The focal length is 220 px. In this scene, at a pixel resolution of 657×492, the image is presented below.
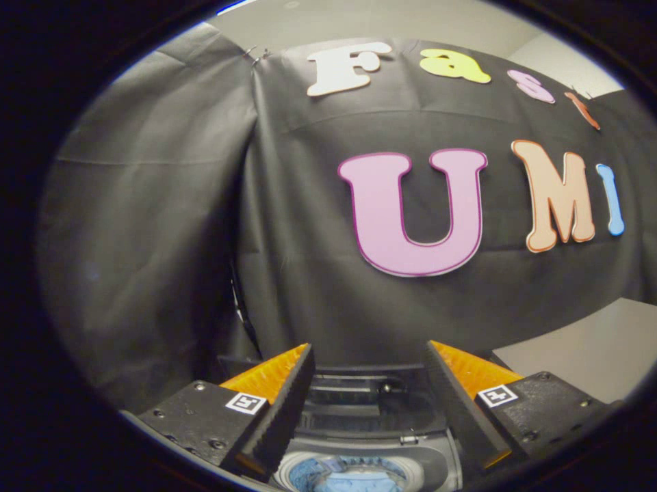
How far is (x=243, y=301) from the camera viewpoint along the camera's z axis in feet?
1.645

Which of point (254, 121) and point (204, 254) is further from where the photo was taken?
point (254, 121)

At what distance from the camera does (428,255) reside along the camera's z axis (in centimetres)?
43.1

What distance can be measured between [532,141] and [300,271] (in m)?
0.703

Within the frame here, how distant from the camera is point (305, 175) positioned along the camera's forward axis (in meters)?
0.491

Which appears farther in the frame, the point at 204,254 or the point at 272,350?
the point at 272,350

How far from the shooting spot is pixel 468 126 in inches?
14.84

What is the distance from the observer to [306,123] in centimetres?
48.3

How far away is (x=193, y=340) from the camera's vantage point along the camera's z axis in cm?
35.2

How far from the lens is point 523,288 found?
36.8 centimetres

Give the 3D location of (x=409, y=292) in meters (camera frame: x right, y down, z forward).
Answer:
(0.171, 0.114, 0.447)

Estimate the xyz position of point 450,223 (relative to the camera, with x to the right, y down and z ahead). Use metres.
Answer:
(0.250, -0.056, 0.413)

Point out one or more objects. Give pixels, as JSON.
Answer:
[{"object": "washing machine", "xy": [365, 437]}]

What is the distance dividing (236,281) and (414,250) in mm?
408

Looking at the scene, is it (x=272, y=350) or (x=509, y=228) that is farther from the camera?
(x=272, y=350)

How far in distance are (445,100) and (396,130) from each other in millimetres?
182

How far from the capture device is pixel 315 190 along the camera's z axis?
0.488 metres

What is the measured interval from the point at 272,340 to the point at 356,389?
1.079 feet
